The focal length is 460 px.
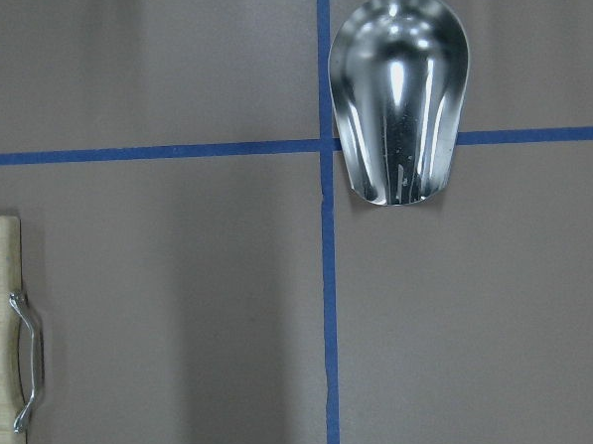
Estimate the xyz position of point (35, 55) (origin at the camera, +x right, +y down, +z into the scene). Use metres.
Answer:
(-0.222, -0.142, 0.388)

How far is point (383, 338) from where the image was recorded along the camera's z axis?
35.9cm

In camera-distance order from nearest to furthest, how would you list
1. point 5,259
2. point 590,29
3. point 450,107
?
point 450,107, point 590,29, point 5,259

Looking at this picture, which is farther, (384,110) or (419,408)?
(419,408)

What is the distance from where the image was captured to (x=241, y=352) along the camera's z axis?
370 mm

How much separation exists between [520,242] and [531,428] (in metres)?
0.142

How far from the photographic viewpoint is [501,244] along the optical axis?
0.352 metres

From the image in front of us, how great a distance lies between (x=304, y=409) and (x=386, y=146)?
8.44 inches

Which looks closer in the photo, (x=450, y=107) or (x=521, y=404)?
(x=450, y=107)

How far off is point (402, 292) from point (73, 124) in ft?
0.998

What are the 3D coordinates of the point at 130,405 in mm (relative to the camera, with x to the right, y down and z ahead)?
(-137, 152, 377)

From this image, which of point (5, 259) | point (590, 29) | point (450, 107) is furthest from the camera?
point (5, 259)

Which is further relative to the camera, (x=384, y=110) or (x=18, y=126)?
(x=18, y=126)

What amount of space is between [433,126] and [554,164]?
0.106 meters

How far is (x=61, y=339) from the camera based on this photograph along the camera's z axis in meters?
0.383

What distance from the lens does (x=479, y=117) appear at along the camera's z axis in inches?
13.97

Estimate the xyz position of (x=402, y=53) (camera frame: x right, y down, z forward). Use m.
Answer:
(0.072, -0.114, 0.311)

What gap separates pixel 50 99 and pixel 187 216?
15.5 centimetres

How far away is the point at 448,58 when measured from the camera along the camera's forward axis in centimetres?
31.2

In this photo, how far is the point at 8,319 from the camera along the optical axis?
37.2cm

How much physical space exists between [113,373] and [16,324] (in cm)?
9.0

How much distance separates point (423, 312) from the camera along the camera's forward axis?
356mm

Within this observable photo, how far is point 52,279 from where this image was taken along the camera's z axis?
385 millimetres
